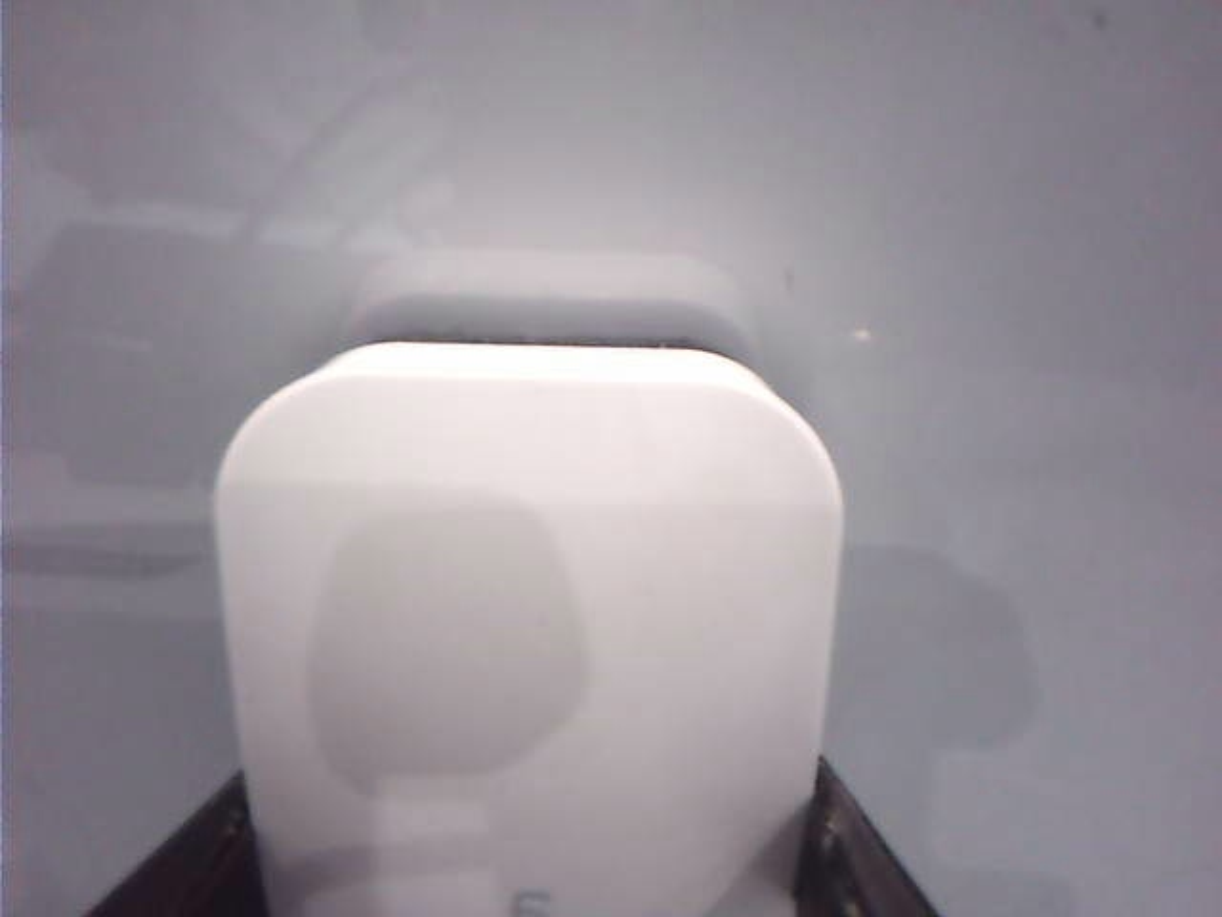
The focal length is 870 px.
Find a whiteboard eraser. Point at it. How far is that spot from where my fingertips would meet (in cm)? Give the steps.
Where the fingertips would meet: at (540, 794), depth ≈ 9.6 cm
Whiteboard eraser: at (527, 633), depth ≈ 8.9 cm
Forward = object depth - fingertip depth = 8.9 - 9.6 = -0.7 cm
Right of the fingertips ≈ -0.1 cm
Down from the fingertips ≈ -1.9 cm
Total distance = √(forward² + right² + down²) = √((-0.7)² + (-0.1)² + (-1.9)²) = 2.0 cm
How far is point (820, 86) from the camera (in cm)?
10.1
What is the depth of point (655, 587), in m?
0.089
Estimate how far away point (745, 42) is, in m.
0.099
